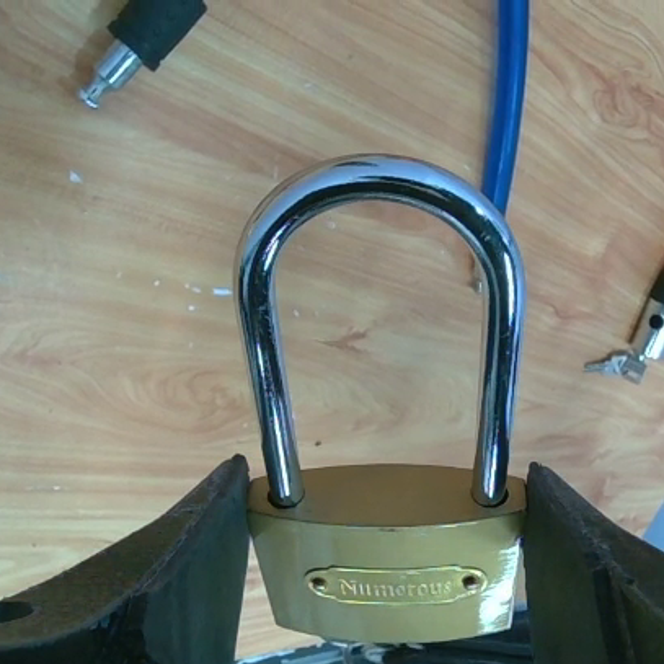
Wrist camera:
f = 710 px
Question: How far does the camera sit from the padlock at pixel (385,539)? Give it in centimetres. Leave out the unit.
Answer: 13.5

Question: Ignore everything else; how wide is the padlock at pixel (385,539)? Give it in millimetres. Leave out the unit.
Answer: 48

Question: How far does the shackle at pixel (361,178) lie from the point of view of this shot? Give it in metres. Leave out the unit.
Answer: 0.111

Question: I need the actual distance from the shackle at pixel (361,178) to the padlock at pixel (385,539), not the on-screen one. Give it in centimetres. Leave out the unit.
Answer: 6.6

